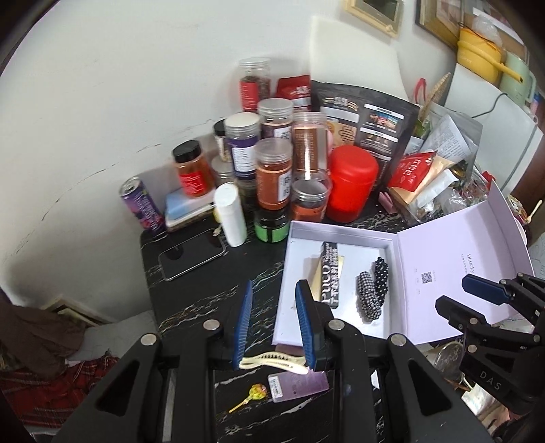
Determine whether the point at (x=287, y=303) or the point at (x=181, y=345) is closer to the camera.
the point at (x=181, y=345)
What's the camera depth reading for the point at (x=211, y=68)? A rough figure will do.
around 29cm
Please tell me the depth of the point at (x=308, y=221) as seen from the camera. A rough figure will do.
around 39cm
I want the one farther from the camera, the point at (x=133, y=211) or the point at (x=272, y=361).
the point at (x=133, y=211)
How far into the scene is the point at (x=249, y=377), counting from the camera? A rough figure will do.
around 28cm
